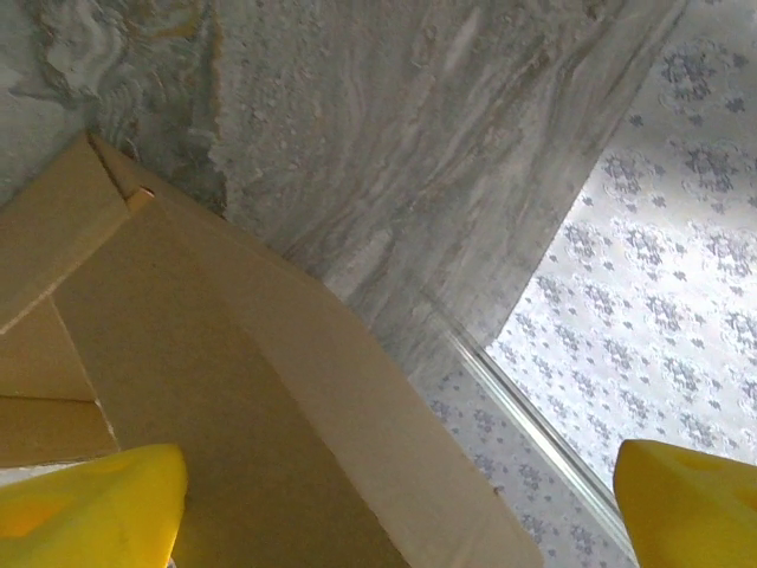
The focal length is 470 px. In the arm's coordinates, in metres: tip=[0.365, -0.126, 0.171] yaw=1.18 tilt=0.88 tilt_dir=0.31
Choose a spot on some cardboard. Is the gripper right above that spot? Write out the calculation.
Cardboard: pixel (206, 346)
Where the gripper would land: (102, 67)
Error right in the image ≈ -0.020 m, after correcting for the viewing angle (in raw pixels, the point is right of the landing spot)
Error up in the image ≈ -0.015 m
Image right, in the arm's axes = (cos(yaw), sin(yaw)) = (cos(1.18), sin(1.18)) = (0.381, 0.925)
Image up, in the arm's axes = (-sin(yaw), cos(yaw)) = (-0.925, 0.381)
Move = error right · image right + error up · image up = -0.020 · (0.381, 0.925) + (-0.015) · (-0.925, 0.381) = (0.006, -0.024) m
Goal = tip + move = (0.365, -0.126) + (0.006, -0.024) = (0.371, -0.150) m
Distance to move = √(0.006² + (-0.024)²) = 0.025 m
Lined up (within 0.02 m)? 0.025 ≥ 0.02, so no
